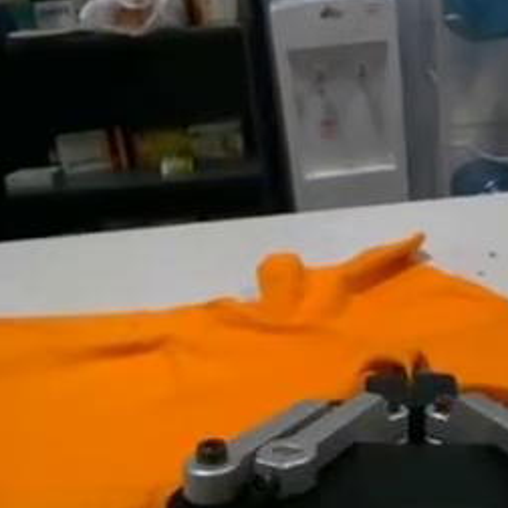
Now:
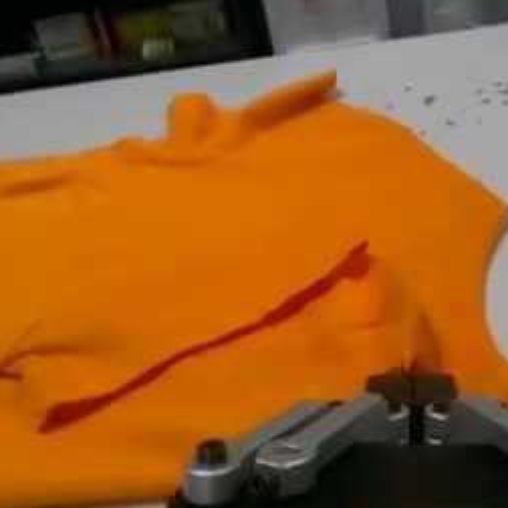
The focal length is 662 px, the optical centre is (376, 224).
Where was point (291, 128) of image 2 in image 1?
[384, 292]
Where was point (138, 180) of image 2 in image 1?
[236, 346]
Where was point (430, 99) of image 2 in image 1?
out of view
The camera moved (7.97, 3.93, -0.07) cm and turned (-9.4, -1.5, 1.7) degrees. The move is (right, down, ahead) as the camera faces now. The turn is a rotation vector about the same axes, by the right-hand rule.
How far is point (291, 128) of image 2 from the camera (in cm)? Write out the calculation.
Same point in image 1: (384, 292)
Lens distortion: small
Without the rotation = (384, 292) rotated by (9.4, 1.5, -1.7) degrees = (402, 183)
Parallax in x = 402 - 291 = 111 px
Pixels from centre = 402 - 376 = 26 px
Depth = (focal length * move right - pixels from centre * move ahead) / parallax = (662 * 7.97 - 26 * (-0.07)) / 111 = (5276.14 - (-1.82)) / 111 = 5277.96 / 111 = 47.5 cm
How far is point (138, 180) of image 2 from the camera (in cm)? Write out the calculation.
Same point in image 1: (236, 346)
Lens distortion: small
Without the rotation = (236, 346) rotated by (9.4, 1.5, -1.7) degrees = (258, 239)
Parallax in x = 258 - 138 = 120 px
Pixels from centre = 258 - 376 = -118 px
Depth = (focal length * move right - pixels from centre * move ahead) / parallax = (662 * 7.97 - (-118) * (-0.07)) / 120 = (5276.14 - 8.26) / 120 = 5267.88 / 120 = 43.9 cm
